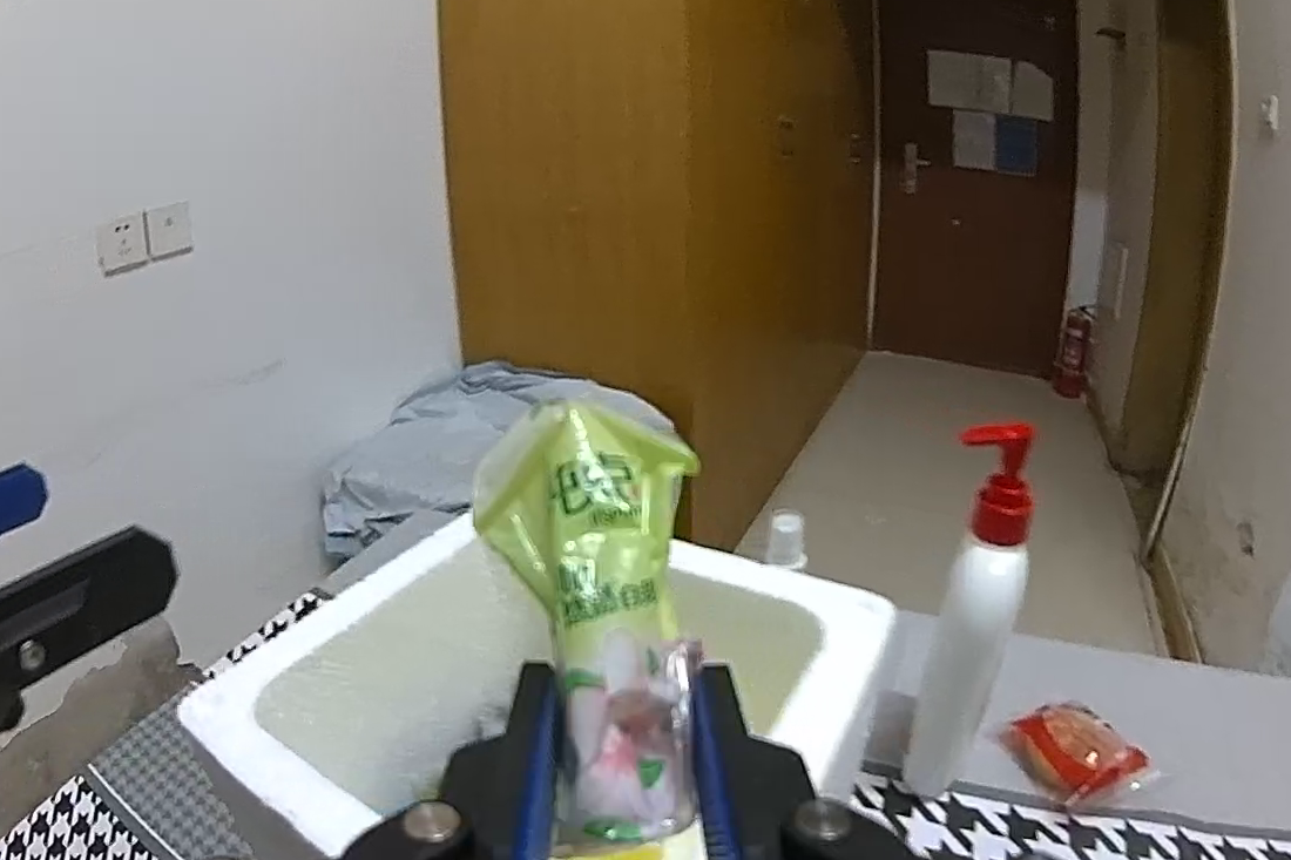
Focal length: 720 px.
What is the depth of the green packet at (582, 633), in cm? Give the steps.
Physical span ≈ 7.0 cm
Edge pixels: (580, 842), (586, 405)
Apparent span = √((586 - 580)² + (842 - 405)²) = 437 px
Depth = focal length · physical span / apparent span = 720 · 7.0 / 437 = 11.5 cm
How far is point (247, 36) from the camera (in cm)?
92.5
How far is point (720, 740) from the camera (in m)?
0.095
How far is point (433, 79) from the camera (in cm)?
135.5
